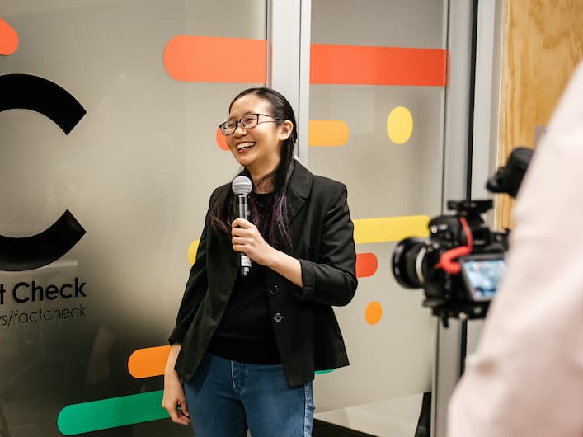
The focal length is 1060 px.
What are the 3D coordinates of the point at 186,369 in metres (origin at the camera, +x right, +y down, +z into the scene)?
(-0.32, 0.47, 3.24)

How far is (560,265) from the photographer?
102cm

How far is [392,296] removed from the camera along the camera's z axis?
461 cm

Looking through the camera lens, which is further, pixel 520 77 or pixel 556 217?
pixel 520 77

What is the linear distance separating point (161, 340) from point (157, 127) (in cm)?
74

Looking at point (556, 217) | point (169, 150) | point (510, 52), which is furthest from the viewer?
point (510, 52)

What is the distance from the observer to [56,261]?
3350 mm

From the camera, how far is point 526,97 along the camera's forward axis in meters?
4.86

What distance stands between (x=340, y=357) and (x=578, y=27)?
8.26 ft

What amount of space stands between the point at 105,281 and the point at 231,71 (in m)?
0.92

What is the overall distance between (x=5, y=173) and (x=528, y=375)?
8.07 feet

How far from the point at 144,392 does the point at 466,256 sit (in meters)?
2.31

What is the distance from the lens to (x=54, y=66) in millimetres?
3339

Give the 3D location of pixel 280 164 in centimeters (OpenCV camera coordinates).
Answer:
(-3, -17, 333)

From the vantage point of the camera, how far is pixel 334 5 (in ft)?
13.9

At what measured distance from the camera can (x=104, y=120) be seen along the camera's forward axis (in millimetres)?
3485

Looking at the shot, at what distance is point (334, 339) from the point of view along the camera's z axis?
10.7ft

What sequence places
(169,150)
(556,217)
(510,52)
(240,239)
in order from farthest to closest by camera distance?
(510,52) > (169,150) > (240,239) > (556,217)

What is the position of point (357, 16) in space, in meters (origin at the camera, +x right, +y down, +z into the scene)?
(0.26, -0.82, 4.36)

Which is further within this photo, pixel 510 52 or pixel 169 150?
pixel 510 52

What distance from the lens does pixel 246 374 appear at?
10.4 ft

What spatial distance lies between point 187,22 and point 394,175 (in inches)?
50.3
